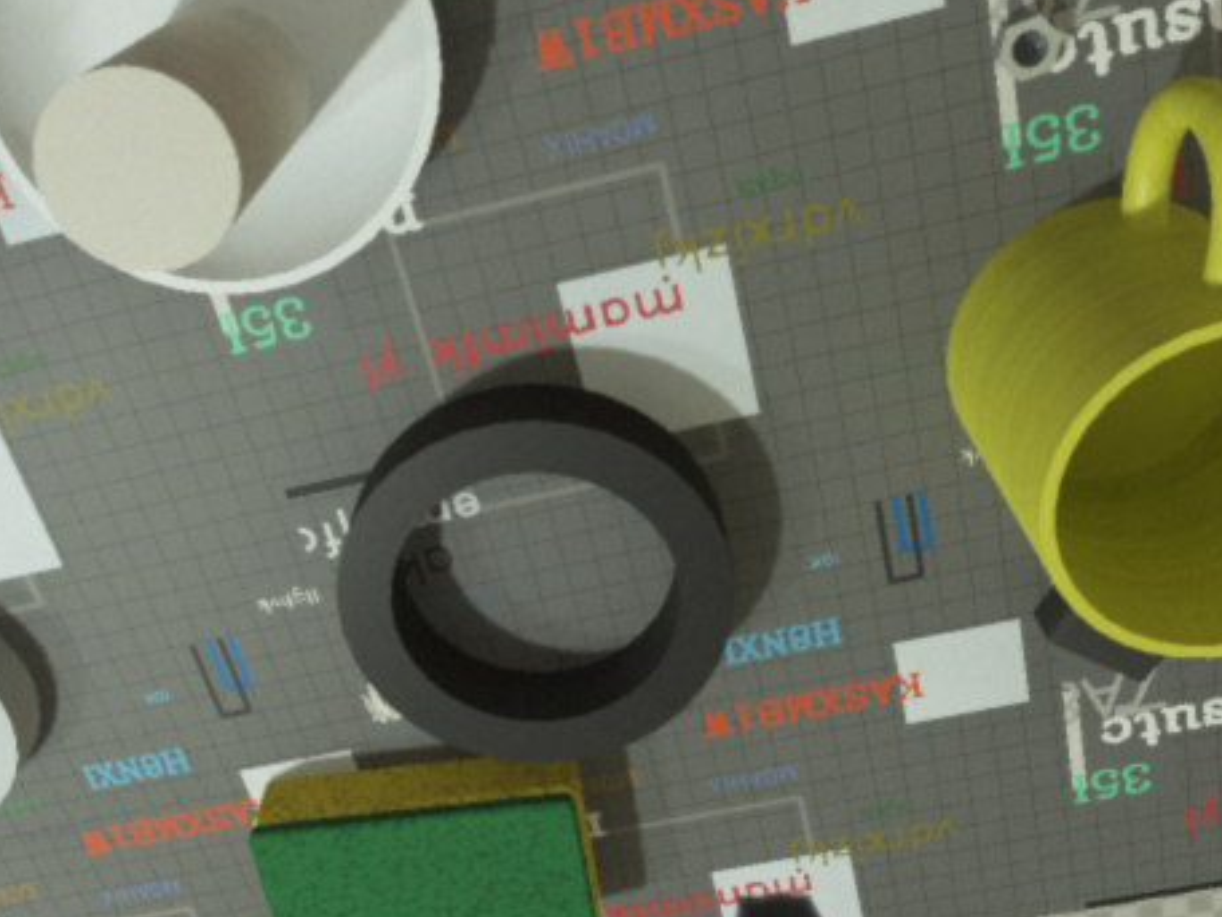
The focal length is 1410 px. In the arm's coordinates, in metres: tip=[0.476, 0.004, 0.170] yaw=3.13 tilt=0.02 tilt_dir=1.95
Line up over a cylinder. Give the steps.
Cylinder: pixel (170, 138)
Where the gripper would land: (476, 182)
Offset right in the image ~ -0.051 m
Offset up in the image ~ 0.028 m
Image right, in the arm's axes = (cos(yaw), sin(yaw)) = (cos(3.13), sin(3.13)) = (-1.000, 0.012)
Image up, in the arm's axes = (-sin(yaw), cos(yaw)) = (-0.012, -1.000)
Move = offset right * image right + offset up * image up = -0.051 * (-1.000, 0.012) + 0.028 * (-0.012, -1.000) = (0.051, -0.029) m
New position = tip + move = (0.476, 0.004) + (0.051, -0.029) = (0.527, -0.025) m
Distance to move = sqrt(0.051**2 + (-0.029)**2) = 0.059 m
Already lined up (within 0.02 m)? 0.059 >= 0.02, so no
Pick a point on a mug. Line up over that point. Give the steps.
Mug: pixel (1209, 441)
Where the gripper would land: (476, 182)
Offset right in the image ~ 0.187 m
Offset up in the image ~ -0.061 m
Image right, in the arm's axes = (cos(yaw), sin(yaw)) = (cos(3.13), sin(3.13)) = (-1.000, 0.012)
Image up, in the arm's axes = (-sin(yaw), cos(yaw)) = (-0.012, -1.000)
Move = offset right * image right + offset up * image up = 0.187 * (-1.000, 0.012) + (-0.061) * (-0.012, -1.000) = (-0.186, 0.063) m
New position = tip + move = (0.476, 0.004) + (-0.186, 0.063) = (0.290, 0.067) m
Distance to move = sqrt((-0.186)**2 + 0.063**2) = 0.196 m
Already lined up (within 0.02 m)? 0.196 >= 0.02, so no
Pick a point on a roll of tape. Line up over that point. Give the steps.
Roll of tape: pixel (529, 698)
Where the gripper would land: (476, 182)
Offset right in the image ~ 0.015 m
Offset up in the image ~ -0.142 m
Image right, in the arm's axes = (cos(yaw), sin(yaw)) = (cos(3.13), sin(3.13)) = (-1.000, 0.012)
Image up, in the arm's axes = (-sin(yaw), cos(yaw)) = (-0.012, -1.000)
Move = offset right * image right + offset up * image up = 0.015 * (-1.000, 0.012) + (-0.142) * (-0.012, -1.000) = (-0.013, 0.142) m
New position = tip + move = (0.476, 0.004) + (-0.013, 0.142) = (0.463, 0.146) m
Distance to move = sqrt((-0.013)**2 + 0.142**2) = 0.143 m
Already lined up (within 0.02 m)? 0.143 >= 0.02, so no
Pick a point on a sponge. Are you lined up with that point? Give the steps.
Sponge: pixel (427, 870)
Where the gripper would land: (476, 182)
Offset right in the image ~ -0.015 m
Offset up in the image ~ -0.193 m
Image right, in the arm's axes = (cos(yaw), sin(yaw)) = (cos(3.13), sin(3.13)) = (-1.000, 0.012)
Image up, in the arm's axes = (-sin(yaw), cos(yaw)) = (-0.012, -1.000)
Move = offset right * image right + offset up * image up = -0.015 * (-1.000, 0.012) + (-0.193) * (-0.012, -1.000) = (0.017, 0.193) m
New position = tip + move = (0.476, 0.004) + (0.017, 0.193) = (0.493, 0.197) m
Distance to move = sqrt(0.017**2 + 0.193**2) = 0.194 m
Lined up (within 0.02 m)? 0.194 >= 0.02, so no
